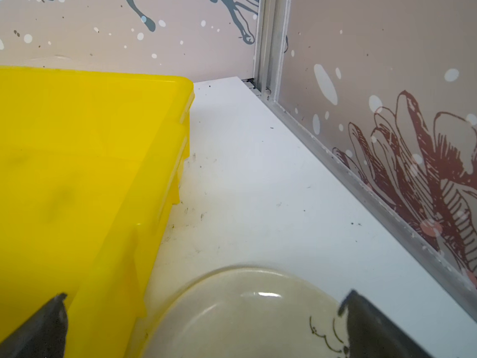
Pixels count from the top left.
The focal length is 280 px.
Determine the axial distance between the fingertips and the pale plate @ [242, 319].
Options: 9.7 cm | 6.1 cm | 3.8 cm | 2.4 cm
6.1 cm
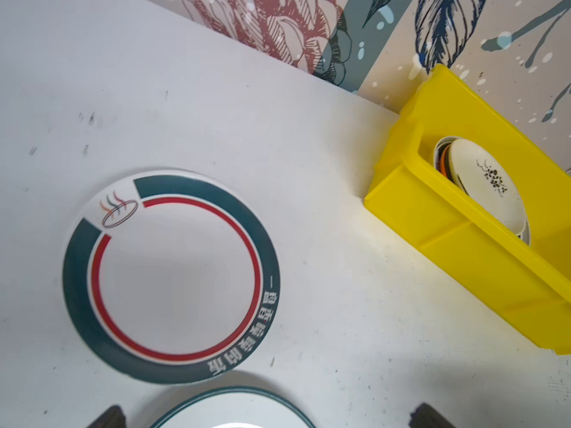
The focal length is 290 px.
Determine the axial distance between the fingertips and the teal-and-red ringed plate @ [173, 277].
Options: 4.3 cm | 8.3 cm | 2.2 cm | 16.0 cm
16.0 cm
